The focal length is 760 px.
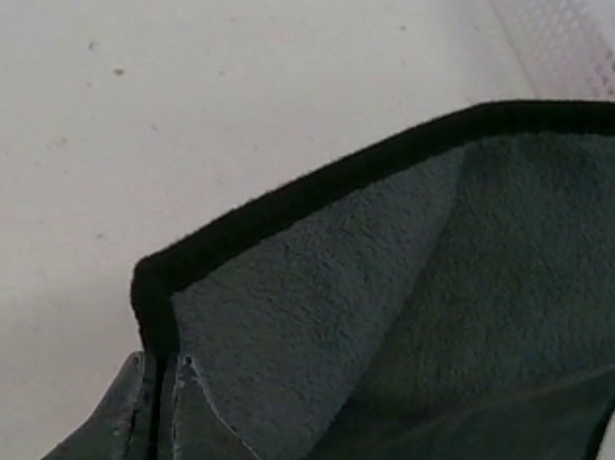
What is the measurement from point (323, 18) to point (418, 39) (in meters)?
0.082

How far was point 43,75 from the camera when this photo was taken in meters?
0.452

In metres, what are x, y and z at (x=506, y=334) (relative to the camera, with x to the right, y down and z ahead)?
(0.060, 0.032, 0.242)

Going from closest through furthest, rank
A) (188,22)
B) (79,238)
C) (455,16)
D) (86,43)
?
1. (79,238)
2. (86,43)
3. (188,22)
4. (455,16)

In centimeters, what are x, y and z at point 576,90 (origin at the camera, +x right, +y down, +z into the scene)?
(19.1, -10.0, 57.2)

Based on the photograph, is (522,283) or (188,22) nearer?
(522,283)

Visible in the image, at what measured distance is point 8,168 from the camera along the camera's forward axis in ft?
1.337

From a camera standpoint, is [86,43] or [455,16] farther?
[455,16]

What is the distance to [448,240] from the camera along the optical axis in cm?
22.6

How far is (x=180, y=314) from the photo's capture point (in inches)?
6.14

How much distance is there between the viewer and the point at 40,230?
39.5 cm

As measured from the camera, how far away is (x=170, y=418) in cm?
10.4

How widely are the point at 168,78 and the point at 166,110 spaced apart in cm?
2.8

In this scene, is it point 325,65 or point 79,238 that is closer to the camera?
point 79,238

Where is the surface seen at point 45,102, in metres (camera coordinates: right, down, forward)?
(-0.157, -0.077, 0.442)

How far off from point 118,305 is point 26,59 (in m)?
0.175

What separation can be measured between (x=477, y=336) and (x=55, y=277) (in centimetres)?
23.4

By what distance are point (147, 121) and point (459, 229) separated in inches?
11.18

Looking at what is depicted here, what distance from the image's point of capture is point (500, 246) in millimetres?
234

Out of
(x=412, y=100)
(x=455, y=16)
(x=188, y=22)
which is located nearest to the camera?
(x=188, y=22)

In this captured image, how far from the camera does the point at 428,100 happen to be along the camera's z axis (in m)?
0.581

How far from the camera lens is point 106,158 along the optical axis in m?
0.438

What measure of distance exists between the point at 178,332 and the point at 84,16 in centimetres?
39.4
